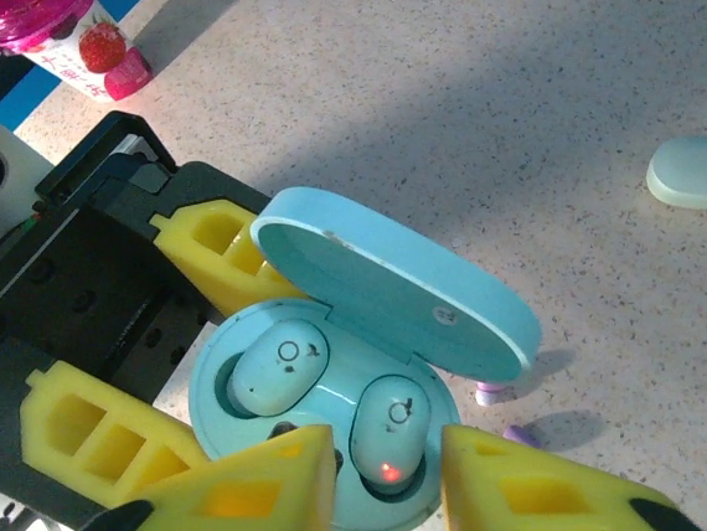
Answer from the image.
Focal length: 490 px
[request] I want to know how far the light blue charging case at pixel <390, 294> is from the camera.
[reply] 9.9 centimeters.
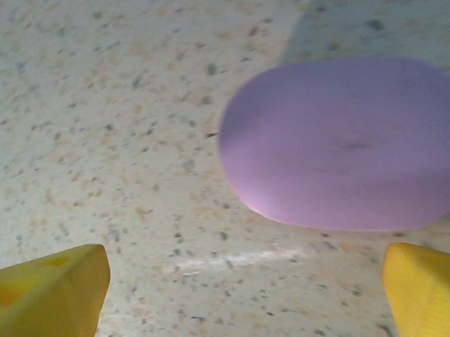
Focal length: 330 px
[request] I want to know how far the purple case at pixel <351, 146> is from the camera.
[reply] 6.4 centimeters.
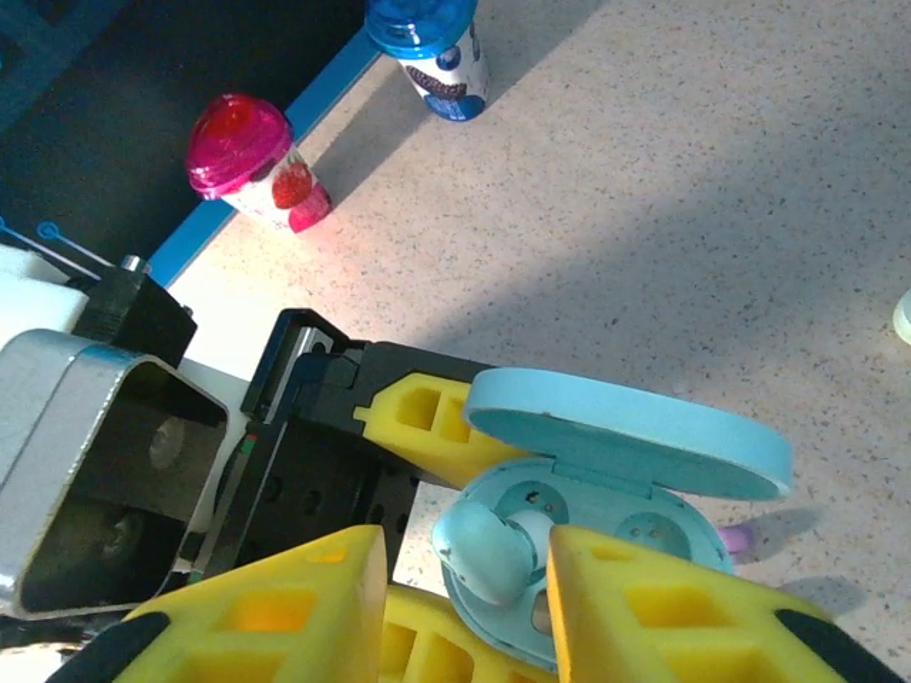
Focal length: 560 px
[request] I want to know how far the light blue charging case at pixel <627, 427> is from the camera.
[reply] 9.2 centimeters.
